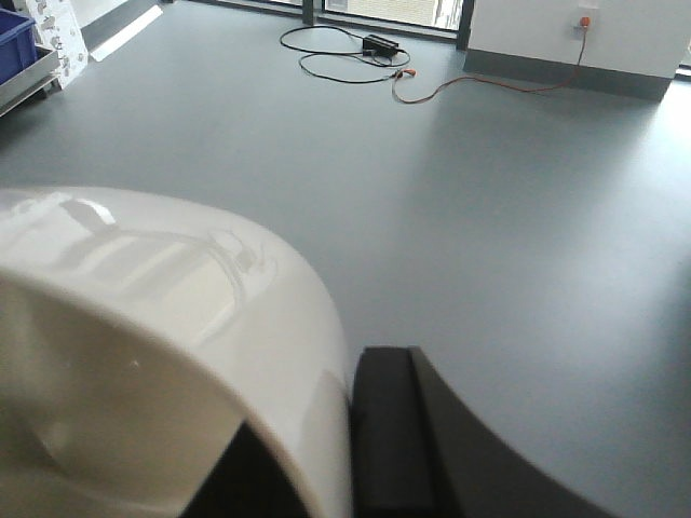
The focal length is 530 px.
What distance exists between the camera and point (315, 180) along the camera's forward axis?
1.823m

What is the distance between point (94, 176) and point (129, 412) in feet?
6.089

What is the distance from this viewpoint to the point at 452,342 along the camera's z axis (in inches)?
53.28

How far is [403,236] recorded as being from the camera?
1629 mm

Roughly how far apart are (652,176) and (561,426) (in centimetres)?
110.2

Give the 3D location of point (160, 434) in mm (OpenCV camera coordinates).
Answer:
(-53, 54, 154)

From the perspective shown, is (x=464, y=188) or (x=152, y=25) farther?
(x=152, y=25)

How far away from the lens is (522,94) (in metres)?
2.268

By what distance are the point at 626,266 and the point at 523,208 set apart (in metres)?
0.345

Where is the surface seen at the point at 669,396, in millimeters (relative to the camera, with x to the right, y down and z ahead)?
(757, 358, 1262)

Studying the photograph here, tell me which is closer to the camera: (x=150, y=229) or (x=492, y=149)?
(x=150, y=229)

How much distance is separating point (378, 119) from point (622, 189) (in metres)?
0.907

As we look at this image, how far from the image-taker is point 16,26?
1830mm

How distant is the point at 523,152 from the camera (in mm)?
1961

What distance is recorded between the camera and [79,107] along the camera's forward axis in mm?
2127

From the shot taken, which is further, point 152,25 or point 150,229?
point 152,25

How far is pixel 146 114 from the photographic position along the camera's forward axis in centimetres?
210.2
